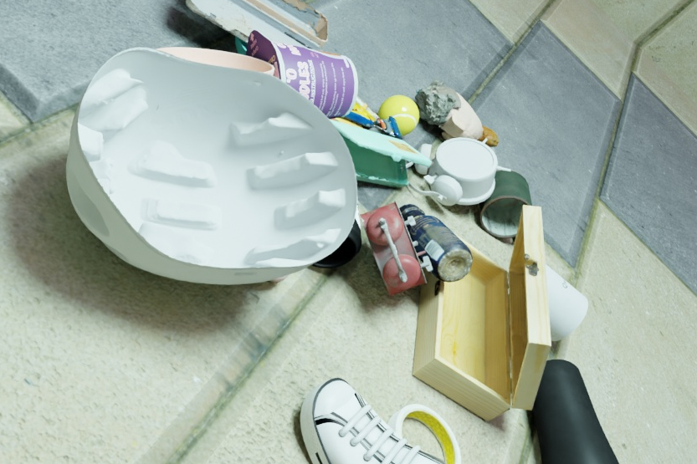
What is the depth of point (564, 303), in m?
1.104
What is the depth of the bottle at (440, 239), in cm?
102.0
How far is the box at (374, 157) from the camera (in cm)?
106.9
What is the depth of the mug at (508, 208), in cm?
125.0
